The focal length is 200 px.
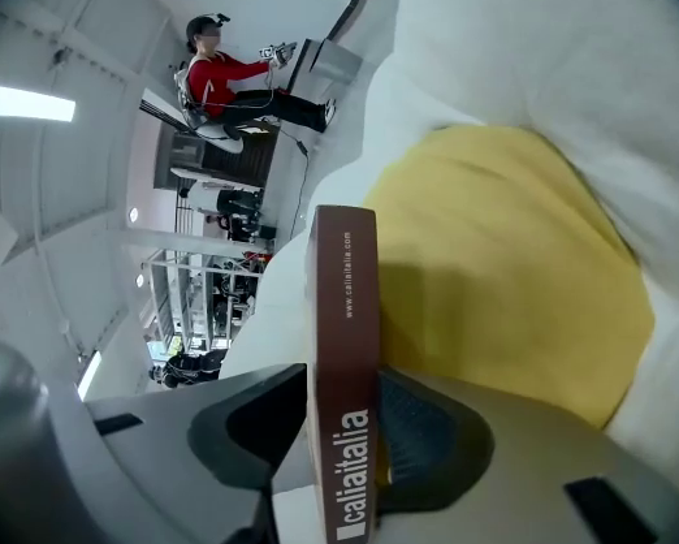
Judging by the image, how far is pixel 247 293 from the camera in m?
3.285

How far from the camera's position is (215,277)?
3.034 meters

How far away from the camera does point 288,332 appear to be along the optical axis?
0.331 meters

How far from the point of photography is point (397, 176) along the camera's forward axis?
18.5 centimetres

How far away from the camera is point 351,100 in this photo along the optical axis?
976 millimetres

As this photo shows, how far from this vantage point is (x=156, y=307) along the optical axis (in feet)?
8.292

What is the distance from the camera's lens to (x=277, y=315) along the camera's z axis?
35.0 centimetres

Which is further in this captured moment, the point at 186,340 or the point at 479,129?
the point at 186,340

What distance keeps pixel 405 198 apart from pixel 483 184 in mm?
70

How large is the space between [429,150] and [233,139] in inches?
68.80

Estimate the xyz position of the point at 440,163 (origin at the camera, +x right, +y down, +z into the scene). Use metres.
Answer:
(0.079, -0.086, 0.137)

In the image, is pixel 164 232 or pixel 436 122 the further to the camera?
pixel 164 232

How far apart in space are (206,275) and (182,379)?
1465mm

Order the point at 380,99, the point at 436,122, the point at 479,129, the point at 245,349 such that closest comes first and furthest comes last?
1. the point at 479,129
2. the point at 436,122
3. the point at 380,99
4. the point at 245,349

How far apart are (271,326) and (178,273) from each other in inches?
121.79

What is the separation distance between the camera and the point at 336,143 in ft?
3.601

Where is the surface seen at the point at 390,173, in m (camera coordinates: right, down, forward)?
(0.056, -0.107, 0.202)
